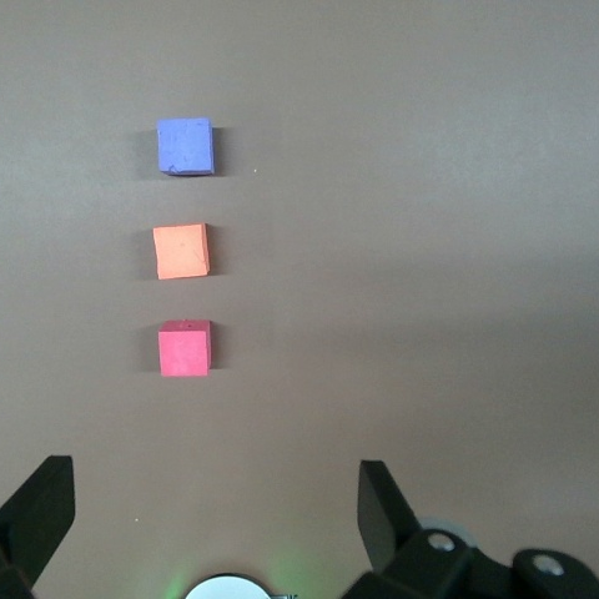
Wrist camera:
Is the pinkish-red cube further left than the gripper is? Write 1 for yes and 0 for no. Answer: 1
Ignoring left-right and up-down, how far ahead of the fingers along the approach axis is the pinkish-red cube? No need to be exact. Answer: 44 centimeters.
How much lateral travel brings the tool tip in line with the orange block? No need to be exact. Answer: Left: 7 centimeters.
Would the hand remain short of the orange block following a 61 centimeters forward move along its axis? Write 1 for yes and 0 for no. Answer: 0
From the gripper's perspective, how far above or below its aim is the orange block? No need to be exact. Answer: Up: 9 centimeters.
